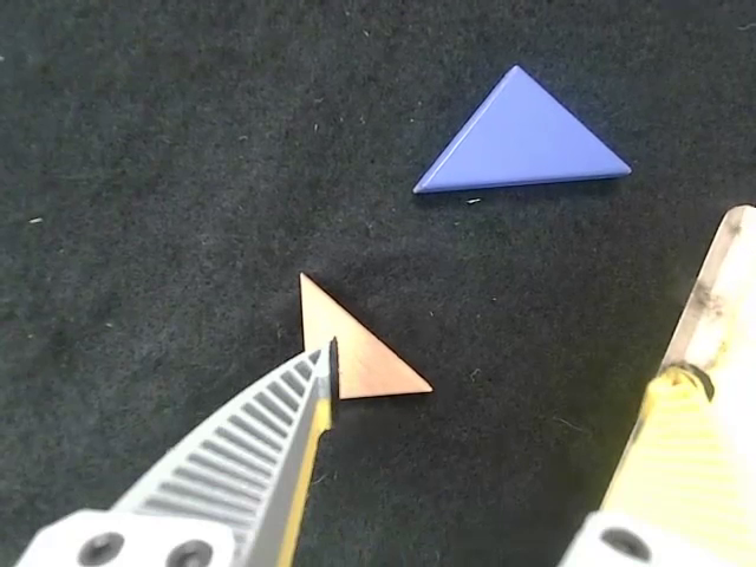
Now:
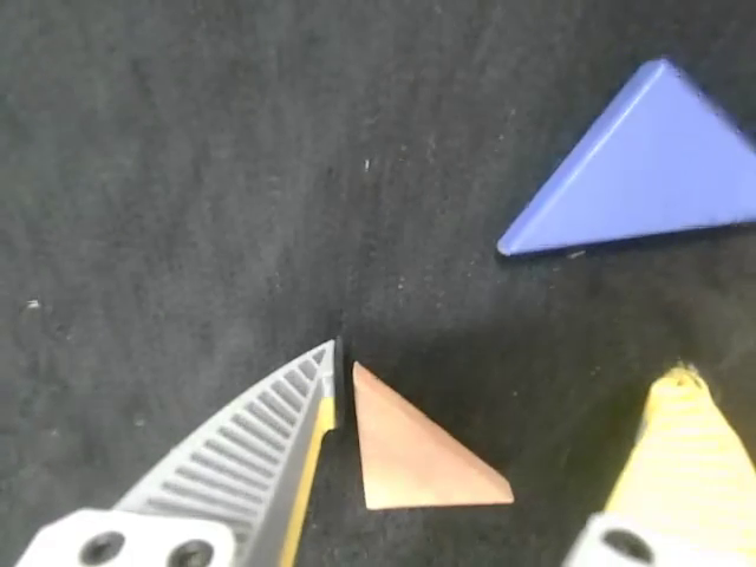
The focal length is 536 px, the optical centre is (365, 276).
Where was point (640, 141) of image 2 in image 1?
[510, 116]
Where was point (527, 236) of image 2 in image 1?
[436, 181]
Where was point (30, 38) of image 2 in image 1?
[71, 31]
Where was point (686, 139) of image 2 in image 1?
[542, 117]
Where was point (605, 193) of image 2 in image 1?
[488, 151]
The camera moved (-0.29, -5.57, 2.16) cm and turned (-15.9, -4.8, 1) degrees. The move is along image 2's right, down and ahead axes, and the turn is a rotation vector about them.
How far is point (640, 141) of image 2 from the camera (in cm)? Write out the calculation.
In image 1: (510, 116)
Lens distortion: small
With the camera's turn undone = (510, 116) rotated by (15.9, 4.8, -1) degrees = (579, -77)
Parallax in y = -77 - 141 = -218 px
Pixels from centre = -77 - 276 = -353 px
Depth = (focal length · move down - pixels from centre · move ahead) / parallax = (536 · (-5.57) - (-353) · 2.16) / (-218) = (-2985.52 - (-762.48)) / (-218) = -2223.04 / (-218) = 10.2 cm
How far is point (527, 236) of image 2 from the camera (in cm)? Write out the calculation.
In image 1: (436, 181)
Lens distortion: small
With the camera's turn undone = (436, 181) rotated by (15.9, 4.8, -1) degrees = (489, 10)
Parallax in y = 10 - 236 = -226 px
Pixels from centre = 10 - 276 = -266 px
Depth = (focal length · move down - pixels from centre · move ahead) / parallax = (536 · (-5.57) - (-266) · 2.16) / (-226) = (-2985.52 - (-574.56)) / (-226) = -2410.96 / (-226) = 10.7 cm
